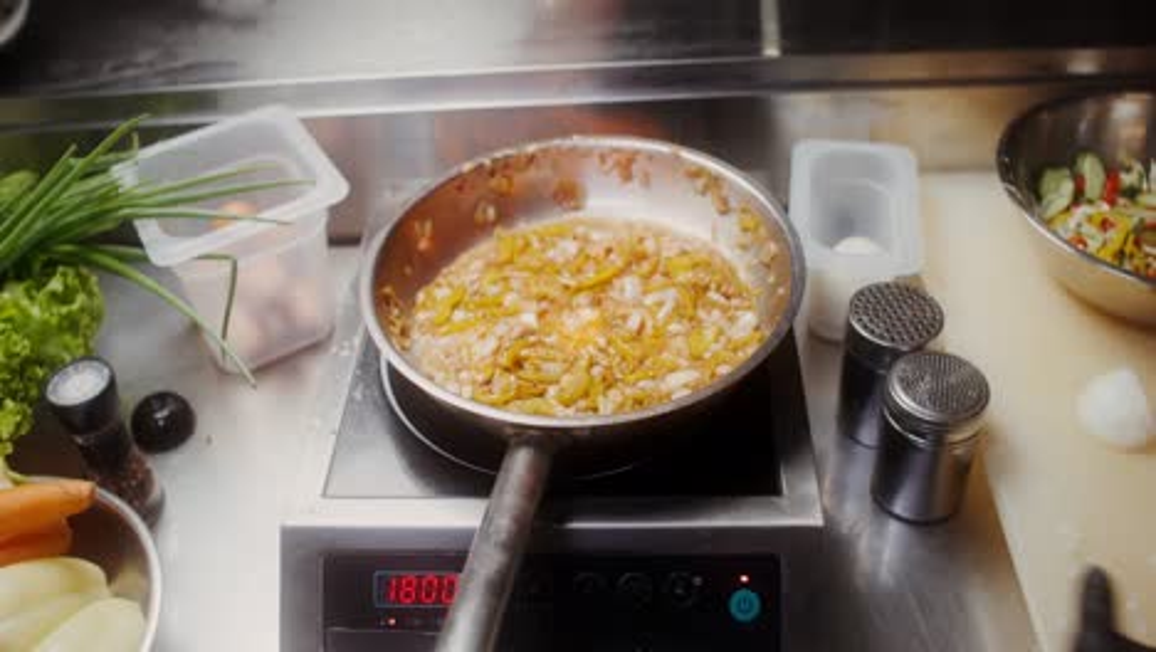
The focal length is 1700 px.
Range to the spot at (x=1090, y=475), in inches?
40.7
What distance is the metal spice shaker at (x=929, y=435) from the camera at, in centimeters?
98.8
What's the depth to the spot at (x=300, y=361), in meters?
1.171
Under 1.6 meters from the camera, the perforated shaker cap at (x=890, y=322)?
Yes
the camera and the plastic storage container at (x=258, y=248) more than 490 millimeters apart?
Yes
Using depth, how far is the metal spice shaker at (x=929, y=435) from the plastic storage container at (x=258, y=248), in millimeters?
446
